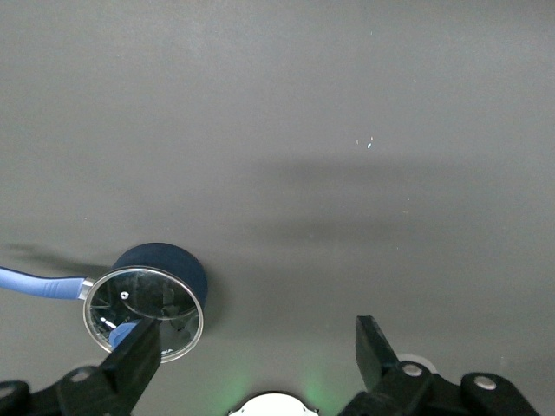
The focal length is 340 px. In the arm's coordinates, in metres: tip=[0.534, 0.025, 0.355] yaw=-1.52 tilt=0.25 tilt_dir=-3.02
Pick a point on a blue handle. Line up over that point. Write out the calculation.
Blue handle: pixel (56, 288)
Going straight down, the gripper lands at: (267, 173)
Error right in the picture ≈ -0.300 m
Error up in the picture ≈ -0.138 m
Picture right, in the arm's axes = (cos(yaw), sin(yaw)) = (cos(-1.52), sin(-1.52)) = (0.051, -0.999)
Picture up, in the arm's axes = (-sin(yaw), cos(yaw)) = (0.999, 0.051)
Move = error right × picture right + error up × picture up = -0.300 × (0.051, -0.999) + (-0.138) × (0.999, 0.051) = (-0.153, 0.293) m
New position = tip + move = (0.534, 0.025) + (-0.153, 0.293) = (0.381, 0.318) m
Length of the move = √((-0.153)² + 0.293²) = 0.331 m
Lined up before the move (within 0.02 m)? 0.331 ≥ 0.02, so no
